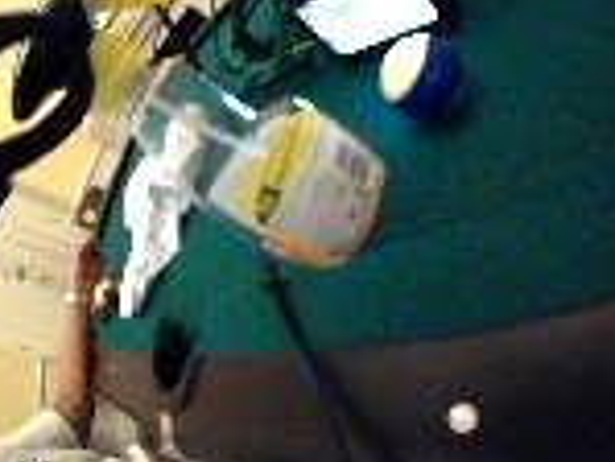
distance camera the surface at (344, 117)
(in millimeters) 290 mm
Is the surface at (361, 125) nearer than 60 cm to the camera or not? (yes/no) Yes
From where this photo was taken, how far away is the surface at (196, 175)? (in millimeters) 148 mm
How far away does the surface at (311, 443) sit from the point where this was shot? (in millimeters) 157 mm
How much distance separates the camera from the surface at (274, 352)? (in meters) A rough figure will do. 0.20 m
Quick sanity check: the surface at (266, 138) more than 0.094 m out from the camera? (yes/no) Yes
